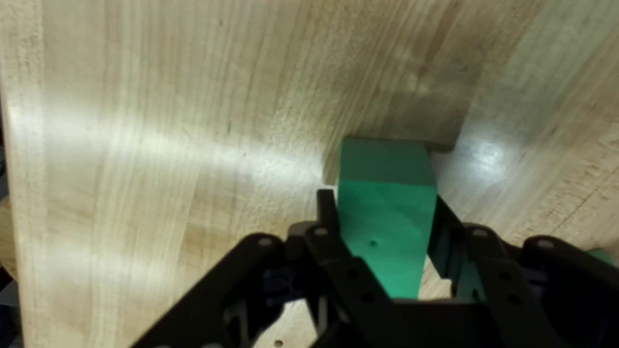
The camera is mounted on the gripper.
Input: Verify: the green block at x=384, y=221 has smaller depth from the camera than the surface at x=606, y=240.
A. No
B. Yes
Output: B
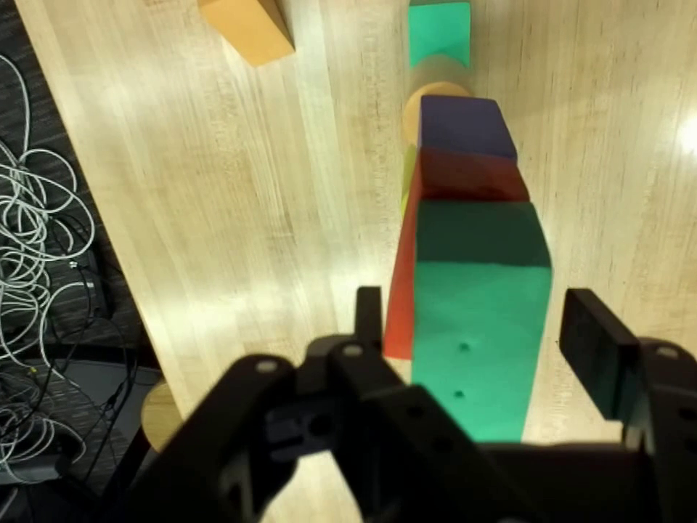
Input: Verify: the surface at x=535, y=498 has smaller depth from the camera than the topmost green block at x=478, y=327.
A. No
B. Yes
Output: B
